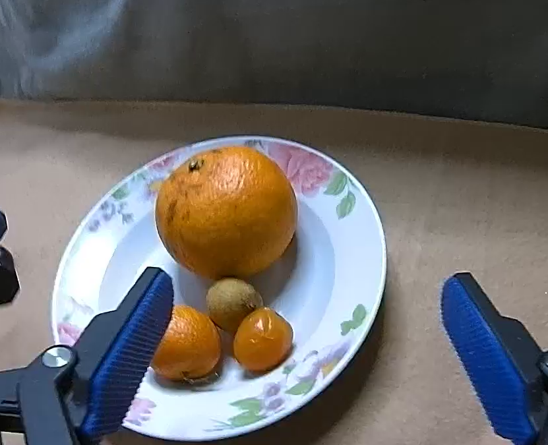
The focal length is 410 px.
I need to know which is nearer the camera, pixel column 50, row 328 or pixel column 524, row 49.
Pretty sure it's pixel column 524, row 49.
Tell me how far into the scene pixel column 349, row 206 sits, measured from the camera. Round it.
Roughly 21 cm from the viewpoint.
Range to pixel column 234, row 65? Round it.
That's 26 cm.
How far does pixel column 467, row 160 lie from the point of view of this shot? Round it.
22 cm from the camera.
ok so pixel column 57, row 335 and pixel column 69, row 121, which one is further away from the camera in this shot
Pixel column 69, row 121 is further.
